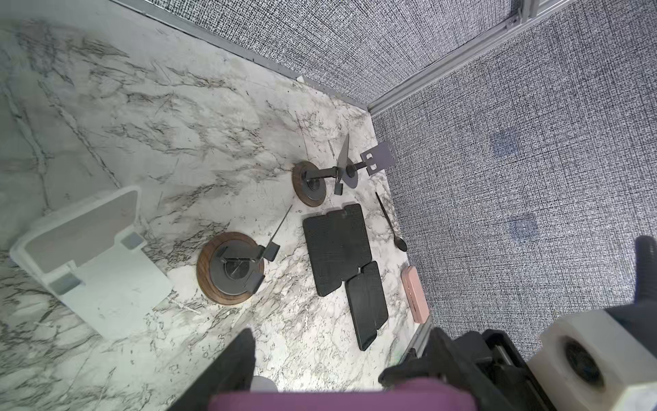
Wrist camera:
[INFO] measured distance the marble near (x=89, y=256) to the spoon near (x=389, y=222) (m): 0.670
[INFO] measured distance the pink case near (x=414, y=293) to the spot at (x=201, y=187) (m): 0.643
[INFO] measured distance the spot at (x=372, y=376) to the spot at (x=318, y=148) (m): 0.499
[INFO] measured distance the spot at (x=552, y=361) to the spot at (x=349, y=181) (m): 0.520
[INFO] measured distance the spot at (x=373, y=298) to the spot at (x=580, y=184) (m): 0.588
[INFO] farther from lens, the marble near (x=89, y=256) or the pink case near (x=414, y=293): pink case
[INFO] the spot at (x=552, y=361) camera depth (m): 0.123
